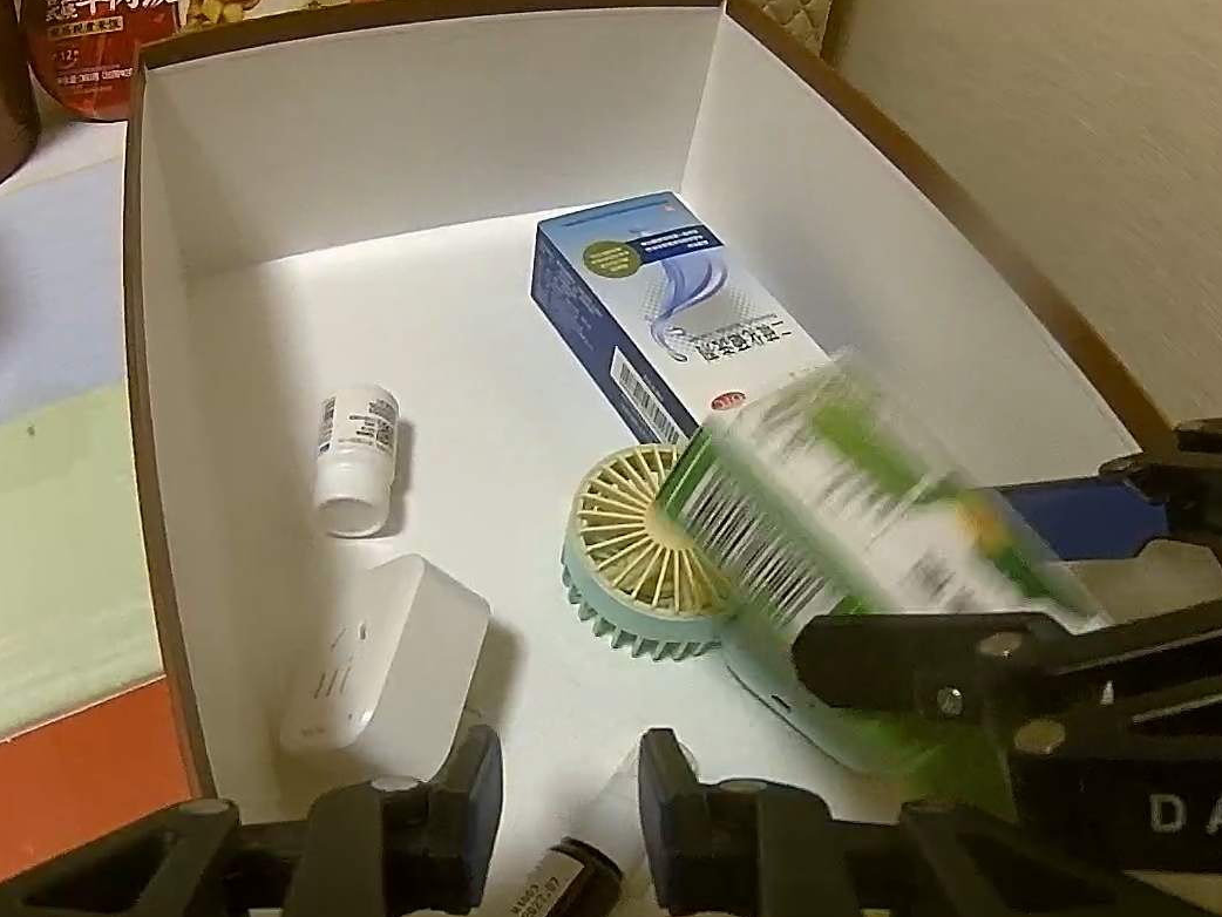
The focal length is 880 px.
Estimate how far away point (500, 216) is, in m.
0.38
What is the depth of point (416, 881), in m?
0.10
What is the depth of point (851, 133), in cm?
28.1
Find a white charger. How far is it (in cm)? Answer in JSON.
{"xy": [374, 701], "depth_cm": 20.1}
